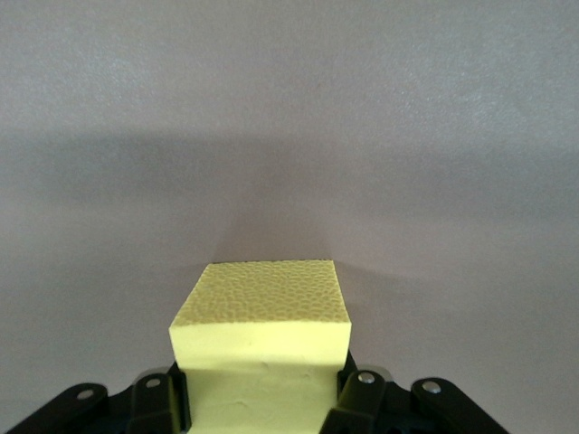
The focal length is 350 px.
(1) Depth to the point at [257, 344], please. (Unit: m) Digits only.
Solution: 0.117
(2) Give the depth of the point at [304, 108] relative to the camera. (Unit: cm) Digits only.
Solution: 15.0
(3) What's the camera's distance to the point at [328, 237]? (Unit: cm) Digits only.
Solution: 16.5
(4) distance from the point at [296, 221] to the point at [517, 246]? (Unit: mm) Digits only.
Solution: 104
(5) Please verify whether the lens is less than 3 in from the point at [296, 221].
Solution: no
